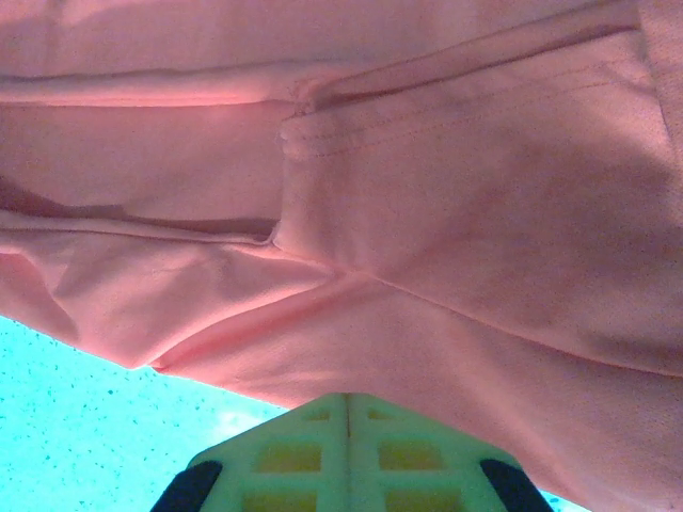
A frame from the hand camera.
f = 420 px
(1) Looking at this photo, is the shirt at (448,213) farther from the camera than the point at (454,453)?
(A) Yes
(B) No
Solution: (A) Yes
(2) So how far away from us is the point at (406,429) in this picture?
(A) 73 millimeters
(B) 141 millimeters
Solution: (A) 73 millimeters
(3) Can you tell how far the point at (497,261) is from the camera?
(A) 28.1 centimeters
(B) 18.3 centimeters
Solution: (B) 18.3 centimeters
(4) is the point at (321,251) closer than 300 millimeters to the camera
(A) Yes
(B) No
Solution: (A) Yes
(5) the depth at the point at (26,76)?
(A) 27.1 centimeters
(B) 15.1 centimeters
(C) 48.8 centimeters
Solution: (A) 27.1 centimeters
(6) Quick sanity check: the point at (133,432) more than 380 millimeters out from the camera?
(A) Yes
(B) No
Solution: (B) No
